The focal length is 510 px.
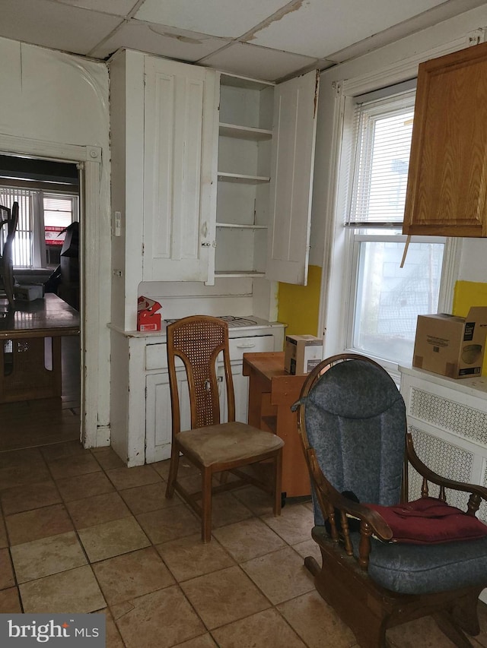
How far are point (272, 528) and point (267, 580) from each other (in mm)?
444

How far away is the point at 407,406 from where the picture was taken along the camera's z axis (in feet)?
8.43

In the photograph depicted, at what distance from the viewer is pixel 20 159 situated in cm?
643

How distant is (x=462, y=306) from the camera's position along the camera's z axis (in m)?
2.60

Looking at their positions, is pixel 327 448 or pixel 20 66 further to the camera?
pixel 20 66

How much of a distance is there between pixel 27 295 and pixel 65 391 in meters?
1.33

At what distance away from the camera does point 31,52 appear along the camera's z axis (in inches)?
125

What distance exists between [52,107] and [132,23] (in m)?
0.88

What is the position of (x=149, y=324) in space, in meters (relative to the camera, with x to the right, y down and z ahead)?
(-0.64, 0.00, 3.46)

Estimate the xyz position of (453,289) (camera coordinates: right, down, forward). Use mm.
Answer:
(1083, -176, 2629)

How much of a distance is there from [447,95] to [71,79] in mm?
2364

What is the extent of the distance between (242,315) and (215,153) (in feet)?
4.32

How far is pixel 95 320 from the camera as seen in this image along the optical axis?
12.0 ft

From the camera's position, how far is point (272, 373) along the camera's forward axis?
9.82 ft

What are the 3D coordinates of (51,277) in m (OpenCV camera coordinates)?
(-2.65, -0.64, 7.04)

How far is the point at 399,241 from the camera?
2998 millimetres

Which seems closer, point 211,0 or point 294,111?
point 211,0

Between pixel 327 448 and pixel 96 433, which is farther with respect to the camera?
pixel 96 433

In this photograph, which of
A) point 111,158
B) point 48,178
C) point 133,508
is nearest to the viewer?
point 133,508

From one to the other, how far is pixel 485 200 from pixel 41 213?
7.79 meters

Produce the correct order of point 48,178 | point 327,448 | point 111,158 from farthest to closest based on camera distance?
point 48,178
point 111,158
point 327,448

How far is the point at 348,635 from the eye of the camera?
2.08 metres

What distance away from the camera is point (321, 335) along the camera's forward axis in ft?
11.5
